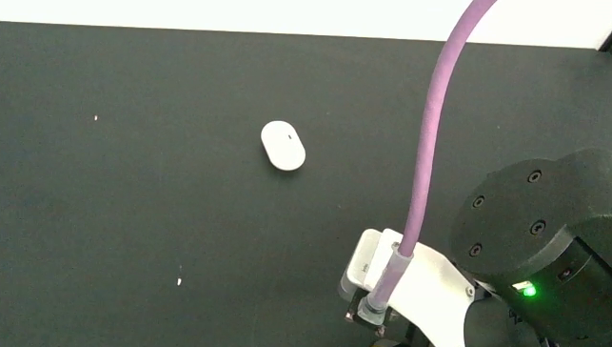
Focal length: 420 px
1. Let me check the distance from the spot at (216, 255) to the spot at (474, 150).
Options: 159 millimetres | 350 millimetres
350 millimetres
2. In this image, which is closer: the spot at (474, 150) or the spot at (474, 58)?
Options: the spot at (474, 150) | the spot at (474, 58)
the spot at (474, 150)
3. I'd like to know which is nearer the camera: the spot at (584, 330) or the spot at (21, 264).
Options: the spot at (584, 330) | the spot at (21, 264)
the spot at (584, 330)
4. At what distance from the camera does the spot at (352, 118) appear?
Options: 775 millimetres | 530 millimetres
530 millimetres
